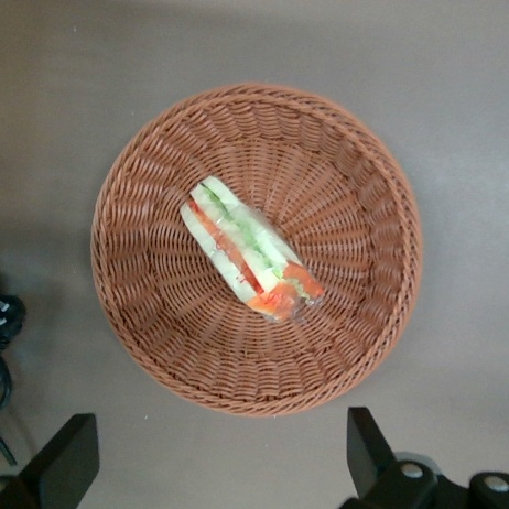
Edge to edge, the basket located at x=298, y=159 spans 29 centimetres.
